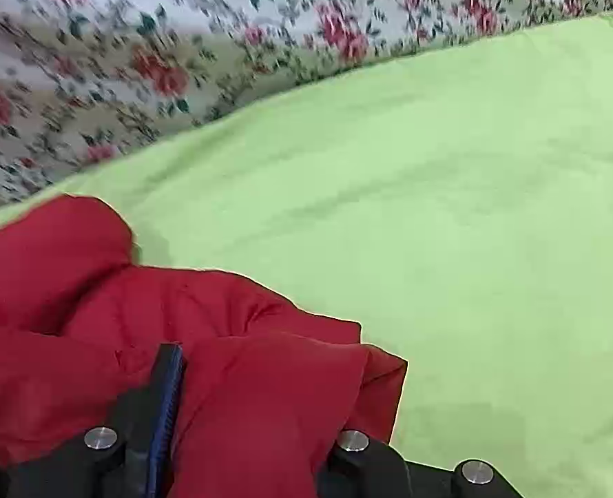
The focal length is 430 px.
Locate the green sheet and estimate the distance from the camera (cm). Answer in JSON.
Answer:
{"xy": [525, 260], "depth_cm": 20.2}

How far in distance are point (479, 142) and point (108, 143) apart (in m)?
0.282

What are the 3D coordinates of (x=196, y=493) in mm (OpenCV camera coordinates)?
(-19, 48, 71)

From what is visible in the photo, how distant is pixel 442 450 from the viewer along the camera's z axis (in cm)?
15.7

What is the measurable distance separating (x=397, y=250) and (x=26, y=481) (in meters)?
0.198

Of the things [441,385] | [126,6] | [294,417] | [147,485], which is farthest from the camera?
[126,6]

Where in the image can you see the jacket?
(9, 364)

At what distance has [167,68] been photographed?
285mm

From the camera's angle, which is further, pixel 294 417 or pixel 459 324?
pixel 459 324

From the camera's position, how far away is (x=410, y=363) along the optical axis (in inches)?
7.30

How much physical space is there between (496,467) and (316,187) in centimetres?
18.7

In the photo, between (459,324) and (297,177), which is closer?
(459,324)

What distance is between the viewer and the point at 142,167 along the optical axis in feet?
1.009

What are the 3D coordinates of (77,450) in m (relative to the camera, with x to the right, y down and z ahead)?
(-0.043, 0.041, 0.068)

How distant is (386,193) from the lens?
24.8cm

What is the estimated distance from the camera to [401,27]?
315 mm

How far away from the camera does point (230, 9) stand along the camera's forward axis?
27.5 centimetres

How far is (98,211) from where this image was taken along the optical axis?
0.239 metres

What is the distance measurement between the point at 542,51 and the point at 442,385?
0.309 m
